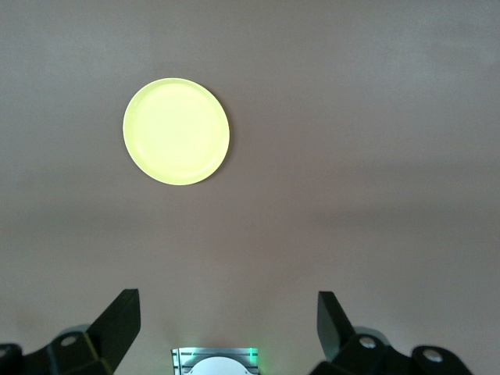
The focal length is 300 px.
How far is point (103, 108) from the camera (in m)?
0.53
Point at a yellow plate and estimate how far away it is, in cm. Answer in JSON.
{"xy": [176, 128], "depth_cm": 53.9}
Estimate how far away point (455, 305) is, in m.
0.64
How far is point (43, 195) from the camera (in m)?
0.58
